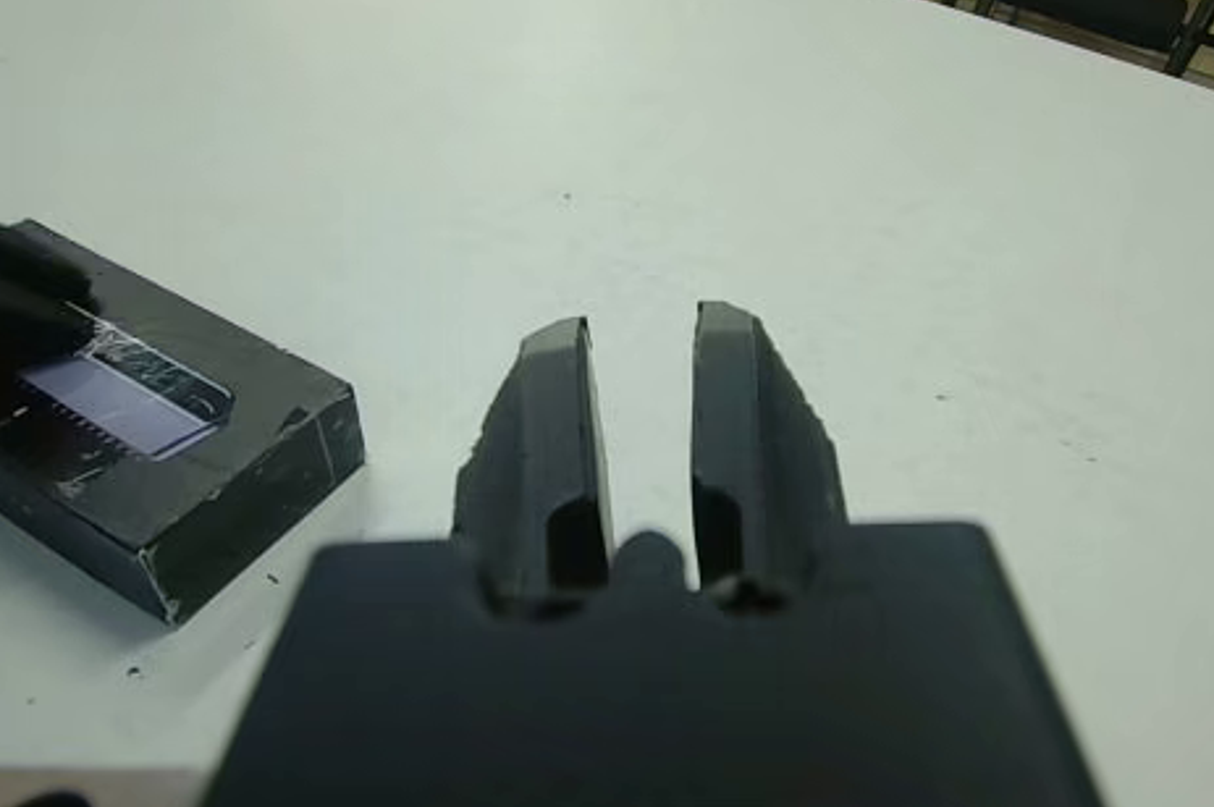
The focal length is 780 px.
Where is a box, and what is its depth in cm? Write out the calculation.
Position in the image: (163, 449)
Edges: (34, 533), (188, 302)
Apparent size = sqrt((188 - 34)**2 + (533 - 302)**2) = 278 px
True size ~ 6.0 cm
Depth = focal length * true size / apparent size = 780 * 6.0 / 278 = 16.8 cm
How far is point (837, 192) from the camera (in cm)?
33.6
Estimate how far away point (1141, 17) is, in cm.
206.6
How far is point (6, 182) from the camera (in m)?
0.256
